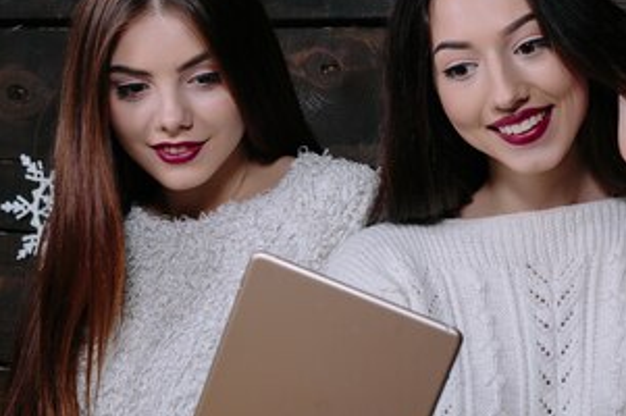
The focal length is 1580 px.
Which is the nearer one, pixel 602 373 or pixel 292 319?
pixel 292 319

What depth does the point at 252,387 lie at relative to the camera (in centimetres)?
113

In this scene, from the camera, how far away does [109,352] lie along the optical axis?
165 cm

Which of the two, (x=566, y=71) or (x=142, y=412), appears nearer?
(x=566, y=71)

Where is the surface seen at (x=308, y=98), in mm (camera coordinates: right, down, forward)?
(-5, -134, 1946)

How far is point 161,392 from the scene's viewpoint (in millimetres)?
1601

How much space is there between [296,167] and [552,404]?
0.42 metres

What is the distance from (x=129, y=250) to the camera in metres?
1.69

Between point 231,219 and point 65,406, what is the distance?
0.85ft

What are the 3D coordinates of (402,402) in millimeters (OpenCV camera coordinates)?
(62, 135, 1105)

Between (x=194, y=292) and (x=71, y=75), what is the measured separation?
0.26m

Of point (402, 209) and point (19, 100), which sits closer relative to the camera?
point (402, 209)

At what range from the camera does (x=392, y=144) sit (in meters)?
1.47

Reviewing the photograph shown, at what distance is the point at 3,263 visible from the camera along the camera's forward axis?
82.6 inches

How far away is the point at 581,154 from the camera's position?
1454mm

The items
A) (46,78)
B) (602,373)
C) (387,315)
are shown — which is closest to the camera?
(387,315)

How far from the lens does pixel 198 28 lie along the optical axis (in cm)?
156

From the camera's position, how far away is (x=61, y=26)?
81.1 inches

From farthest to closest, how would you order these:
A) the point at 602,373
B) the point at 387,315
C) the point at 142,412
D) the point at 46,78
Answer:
the point at 46,78
the point at 142,412
the point at 602,373
the point at 387,315

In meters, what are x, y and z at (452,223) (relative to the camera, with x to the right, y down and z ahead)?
(0.13, 0.01, 1.46)

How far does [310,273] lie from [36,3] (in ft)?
3.56

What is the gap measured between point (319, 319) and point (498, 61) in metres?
0.37

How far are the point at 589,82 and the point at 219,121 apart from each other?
0.38 metres
